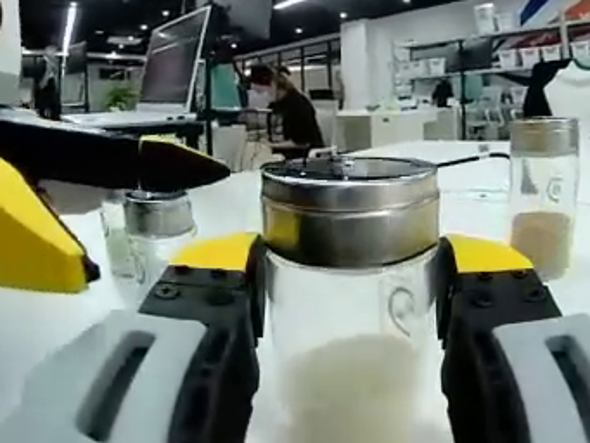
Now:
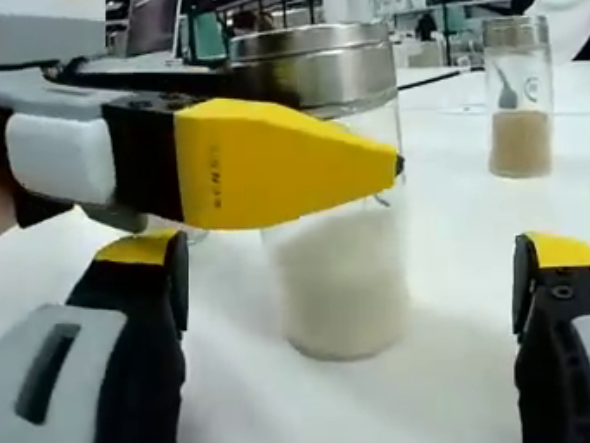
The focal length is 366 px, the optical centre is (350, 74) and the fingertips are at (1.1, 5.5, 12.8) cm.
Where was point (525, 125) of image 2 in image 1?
[547, 227]
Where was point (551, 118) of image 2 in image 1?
[573, 219]
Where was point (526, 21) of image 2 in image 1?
[557, 126]
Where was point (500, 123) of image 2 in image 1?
[522, 223]
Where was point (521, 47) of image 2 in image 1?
[550, 152]
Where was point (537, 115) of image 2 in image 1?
[559, 217]
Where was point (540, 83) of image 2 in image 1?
[564, 185]
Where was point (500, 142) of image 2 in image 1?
[521, 242]
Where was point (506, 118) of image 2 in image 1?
[528, 219]
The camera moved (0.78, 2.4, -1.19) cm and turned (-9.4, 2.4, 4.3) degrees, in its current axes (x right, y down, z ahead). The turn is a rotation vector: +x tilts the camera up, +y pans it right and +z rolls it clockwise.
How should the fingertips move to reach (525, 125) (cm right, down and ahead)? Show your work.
Match in image 1: (547, 227)
Lens distortion: too large to triangulate
Depth: about 24.8 cm
Right of the camera: about 13.0 cm
Down from the camera: about 3.8 cm
From the fingertips = (right, down, depth) - fingertips = (13.0, 3.8, 24.8) - (1.1, 5.5, 12.8) = (11.9, -1.7, 12.0) cm
Would the fingertips close on that exact spot? no
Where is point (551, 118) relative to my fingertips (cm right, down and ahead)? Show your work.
Match in image 1: (573, 219)
Lens distortion: too large to triangulate
Depth: about 25.2 cm
Right of the camera: about 15.6 cm
Down from the camera: about 3.5 cm
From the fingertips = (right, down, depth) - fingertips = (15.6, 3.5, 25.2) - (1.1, 5.5, 12.8) = (14.5, -2.0, 12.4) cm
Would the fingertips close on that exact spot? no
